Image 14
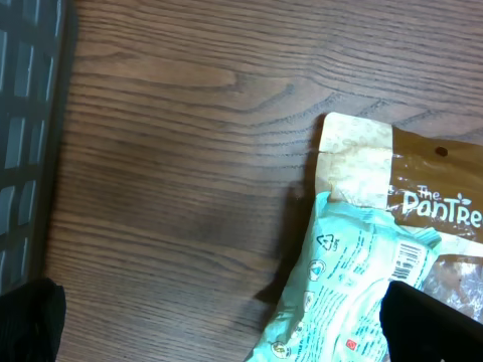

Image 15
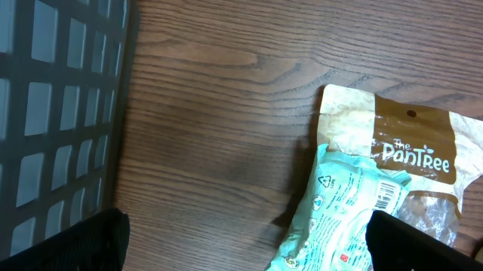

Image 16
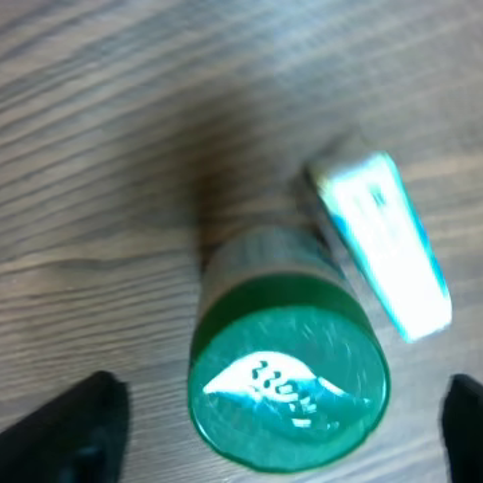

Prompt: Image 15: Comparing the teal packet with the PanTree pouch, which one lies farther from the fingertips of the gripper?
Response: PanTree pouch

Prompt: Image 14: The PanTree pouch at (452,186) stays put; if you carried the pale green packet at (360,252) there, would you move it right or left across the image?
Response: right

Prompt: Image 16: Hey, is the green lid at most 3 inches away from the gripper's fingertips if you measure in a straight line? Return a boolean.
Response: True

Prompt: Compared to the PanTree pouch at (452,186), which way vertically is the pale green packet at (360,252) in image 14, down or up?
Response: down

